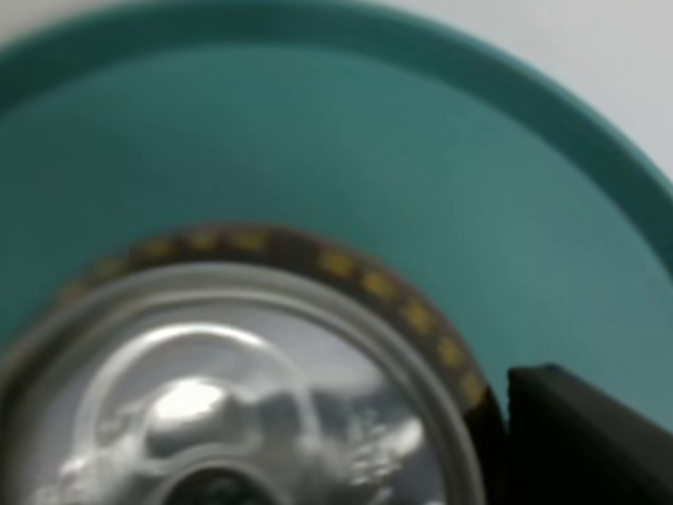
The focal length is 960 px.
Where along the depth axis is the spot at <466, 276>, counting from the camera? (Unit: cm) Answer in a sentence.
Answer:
That's 18.0 centimetres.
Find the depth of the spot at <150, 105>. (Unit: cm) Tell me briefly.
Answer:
Roughly 19.6 centimetres.
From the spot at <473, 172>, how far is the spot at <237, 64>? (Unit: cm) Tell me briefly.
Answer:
Around 5.3 centimetres, point to point.
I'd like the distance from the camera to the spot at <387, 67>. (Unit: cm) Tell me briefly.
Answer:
Roughly 18.8 centimetres.
